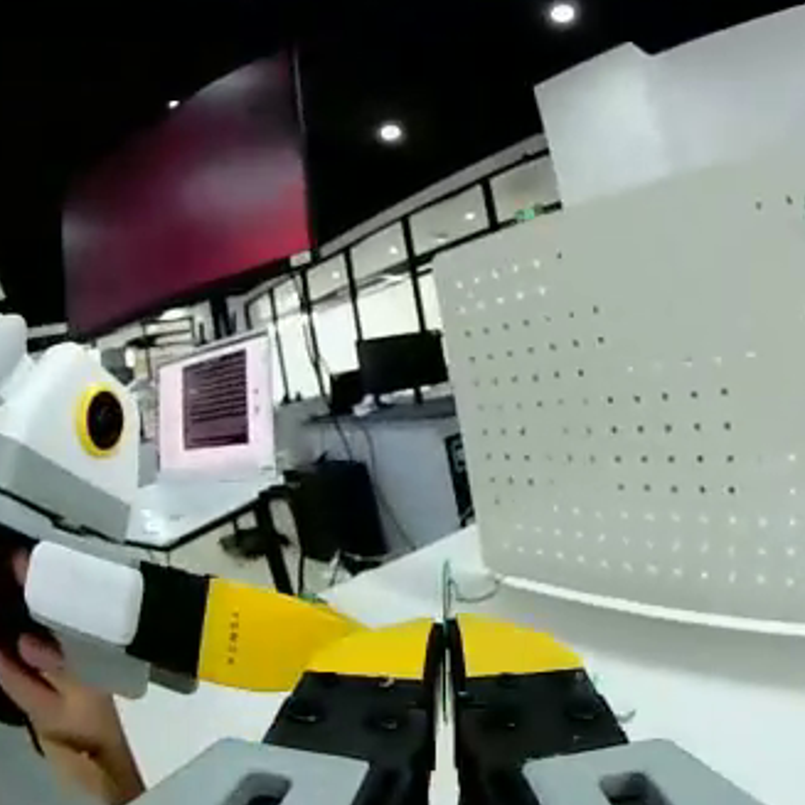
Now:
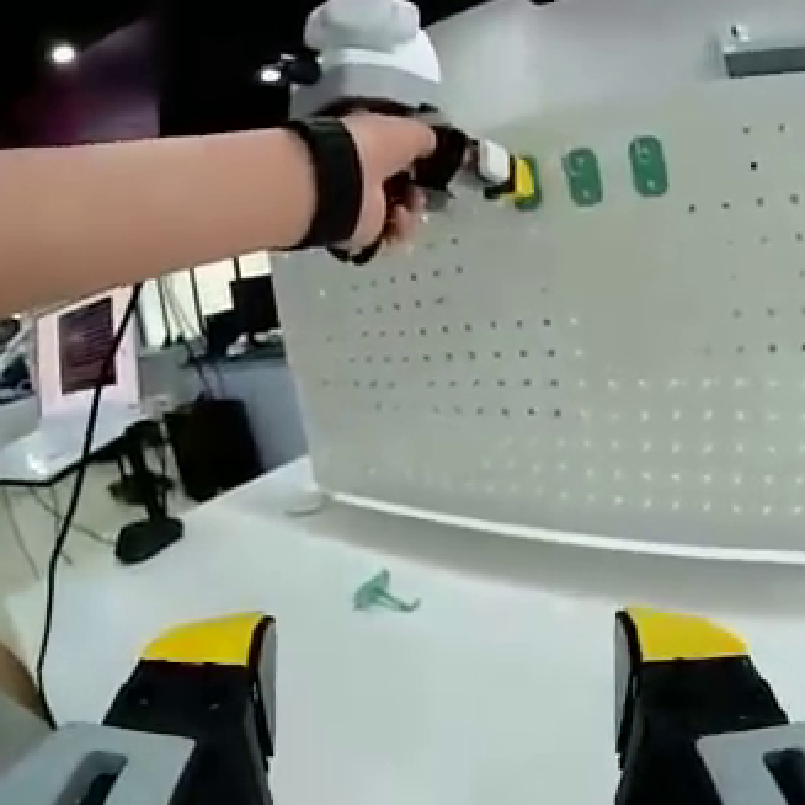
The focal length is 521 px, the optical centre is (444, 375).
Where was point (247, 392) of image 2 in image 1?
[370, 454]
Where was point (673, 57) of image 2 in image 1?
[791, 102]
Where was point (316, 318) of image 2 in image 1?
[500, 382]
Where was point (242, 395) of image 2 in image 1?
[365, 456]
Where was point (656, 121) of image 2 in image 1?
out of view
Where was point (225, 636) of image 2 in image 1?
on the gripper
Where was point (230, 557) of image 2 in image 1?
hidden
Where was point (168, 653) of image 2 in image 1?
on the gripper
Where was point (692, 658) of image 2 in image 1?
on the gripper
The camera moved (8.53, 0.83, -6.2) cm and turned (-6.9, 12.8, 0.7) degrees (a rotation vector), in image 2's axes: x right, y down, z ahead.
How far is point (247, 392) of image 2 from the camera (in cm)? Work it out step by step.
Match in image 1: (370, 454)
Lens distortion: too large to triangulate
Depth ≈ 256.4 cm
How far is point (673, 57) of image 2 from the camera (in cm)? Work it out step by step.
Match in image 1: (791, 102)
Lens distortion: too large to triangulate
Depth ≈ 218.1 cm
